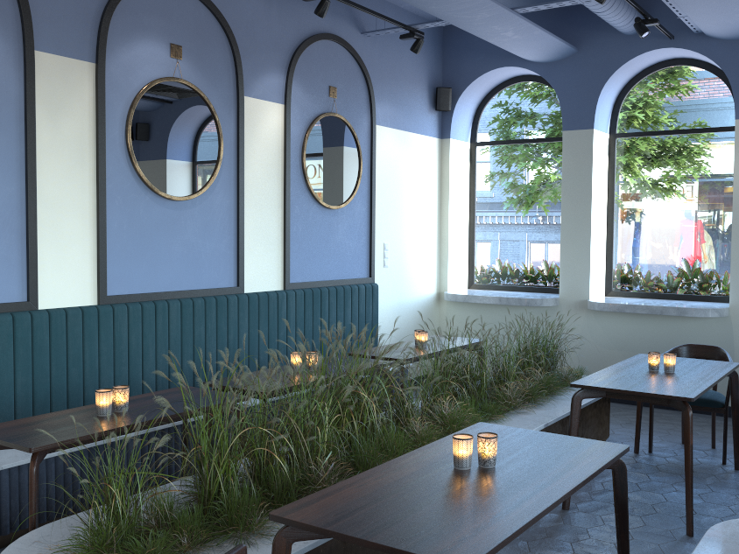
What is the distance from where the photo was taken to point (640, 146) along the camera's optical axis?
7775 mm

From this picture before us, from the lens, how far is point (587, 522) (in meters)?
4.36

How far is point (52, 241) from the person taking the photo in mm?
4772

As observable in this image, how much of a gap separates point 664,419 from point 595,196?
227cm

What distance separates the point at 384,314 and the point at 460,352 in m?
3.15

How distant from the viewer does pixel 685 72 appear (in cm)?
750

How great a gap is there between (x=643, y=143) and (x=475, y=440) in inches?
215

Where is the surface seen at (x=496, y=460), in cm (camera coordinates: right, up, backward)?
(49, -71, -298)

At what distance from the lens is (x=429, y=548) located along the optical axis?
84.5 inches

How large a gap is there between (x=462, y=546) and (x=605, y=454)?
1.13 metres

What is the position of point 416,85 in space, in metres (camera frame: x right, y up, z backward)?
(0.49, 2.00, -8.07)

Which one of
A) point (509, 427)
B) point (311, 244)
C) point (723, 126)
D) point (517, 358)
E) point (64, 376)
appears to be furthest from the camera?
point (723, 126)

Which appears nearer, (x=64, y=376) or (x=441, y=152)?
(x=64, y=376)

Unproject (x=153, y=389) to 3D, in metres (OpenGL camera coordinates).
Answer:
(-1.47, -0.76, -5.34)

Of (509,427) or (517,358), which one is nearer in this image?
(509,427)

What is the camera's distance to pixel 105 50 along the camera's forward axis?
499 cm

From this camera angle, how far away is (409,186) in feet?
26.4

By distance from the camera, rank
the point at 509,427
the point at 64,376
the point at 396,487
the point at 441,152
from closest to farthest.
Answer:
the point at 396,487 < the point at 509,427 < the point at 64,376 < the point at 441,152

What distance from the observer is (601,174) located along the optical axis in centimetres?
778

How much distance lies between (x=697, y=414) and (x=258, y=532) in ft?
17.5

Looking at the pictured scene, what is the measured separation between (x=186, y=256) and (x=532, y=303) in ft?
11.9

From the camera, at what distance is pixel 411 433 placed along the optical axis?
4.19 m

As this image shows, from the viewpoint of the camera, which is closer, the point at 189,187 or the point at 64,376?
the point at 64,376
